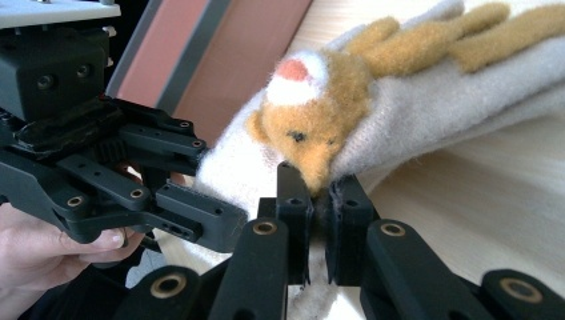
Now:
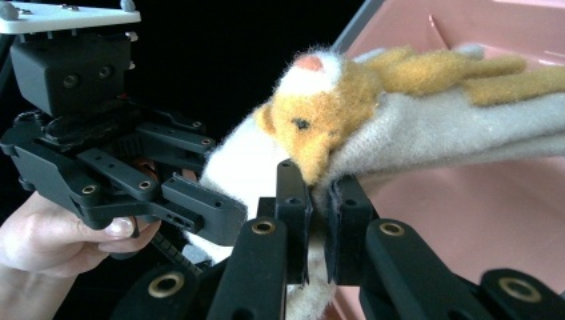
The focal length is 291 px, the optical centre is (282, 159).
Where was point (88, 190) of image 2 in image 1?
moved
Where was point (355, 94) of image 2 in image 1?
moved
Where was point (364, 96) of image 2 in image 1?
moved
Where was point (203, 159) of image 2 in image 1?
moved
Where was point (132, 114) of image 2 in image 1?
moved
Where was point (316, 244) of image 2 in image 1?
moved
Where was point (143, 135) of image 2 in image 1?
moved
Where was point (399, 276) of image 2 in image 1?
on the gripper
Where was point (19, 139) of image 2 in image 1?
moved
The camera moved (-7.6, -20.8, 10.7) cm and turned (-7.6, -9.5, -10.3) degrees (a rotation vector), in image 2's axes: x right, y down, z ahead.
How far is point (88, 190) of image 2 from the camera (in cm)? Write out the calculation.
Same point in image 1: it moved, so can't triangulate
Depth: about 12.6 cm
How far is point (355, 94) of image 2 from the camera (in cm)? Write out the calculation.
Same point in image 1: it moved, so can't triangulate
Depth: about 9.4 cm
